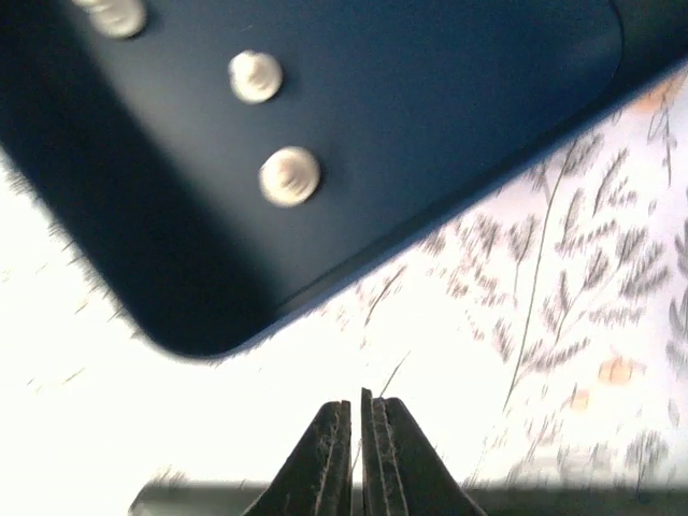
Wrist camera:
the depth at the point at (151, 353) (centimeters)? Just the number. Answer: 18.8
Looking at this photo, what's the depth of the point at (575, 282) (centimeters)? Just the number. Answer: 17.8
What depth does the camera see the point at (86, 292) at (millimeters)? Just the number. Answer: 185
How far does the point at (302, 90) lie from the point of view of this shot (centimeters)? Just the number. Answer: 16.9
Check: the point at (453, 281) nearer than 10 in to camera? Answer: Yes
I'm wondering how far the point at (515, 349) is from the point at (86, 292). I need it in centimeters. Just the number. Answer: 17.3
